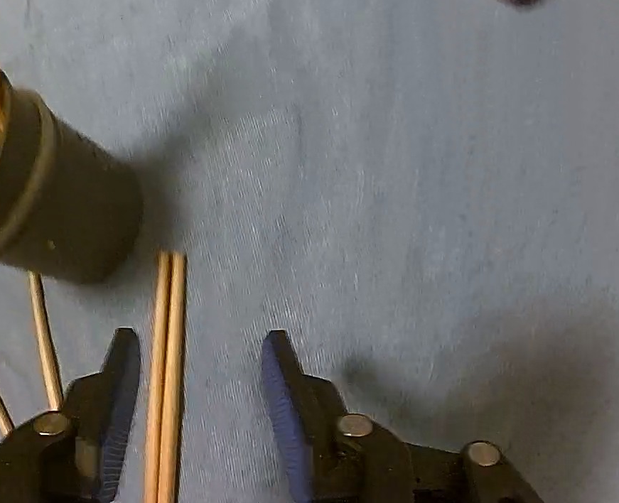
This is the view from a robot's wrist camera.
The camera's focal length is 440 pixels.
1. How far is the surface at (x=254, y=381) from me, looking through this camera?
18.4 cm.
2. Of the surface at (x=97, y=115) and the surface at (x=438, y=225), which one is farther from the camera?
The surface at (x=97, y=115).
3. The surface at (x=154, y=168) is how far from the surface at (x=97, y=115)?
6.3 cm.
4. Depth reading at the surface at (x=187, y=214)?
20.7 cm.
